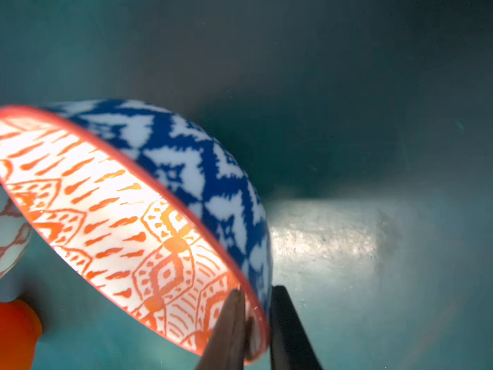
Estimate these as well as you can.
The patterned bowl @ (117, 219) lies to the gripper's left.
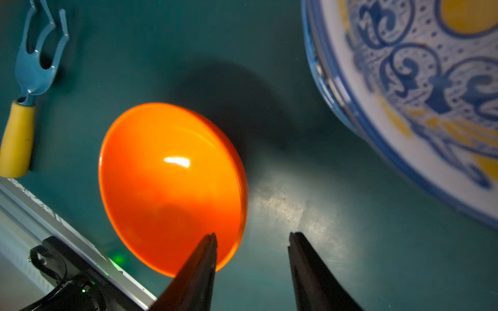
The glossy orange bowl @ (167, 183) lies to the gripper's left.
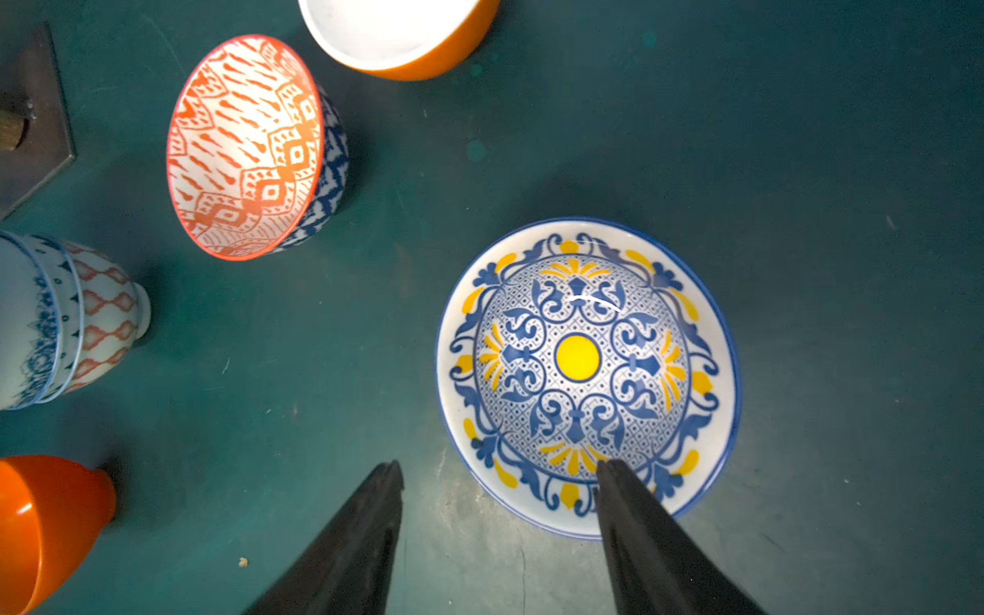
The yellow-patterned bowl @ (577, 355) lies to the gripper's right.
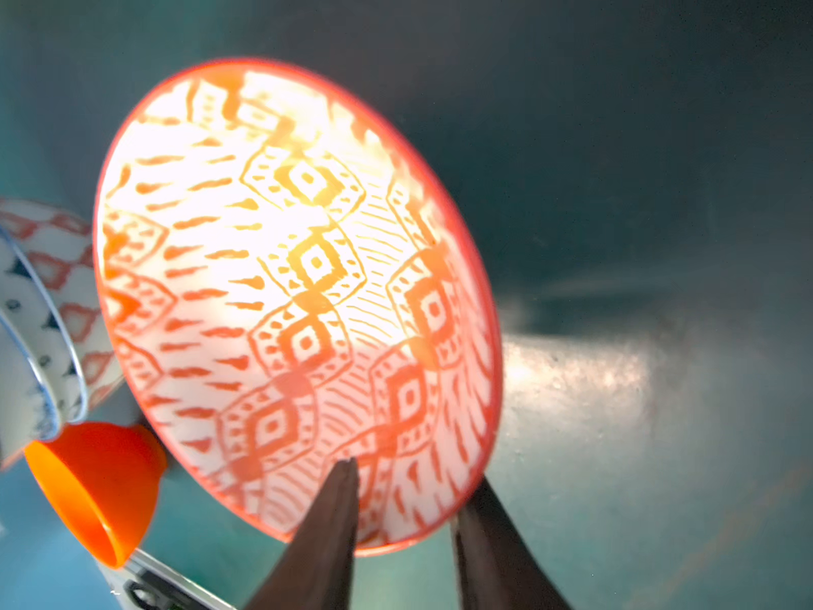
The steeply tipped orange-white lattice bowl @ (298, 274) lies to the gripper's left.
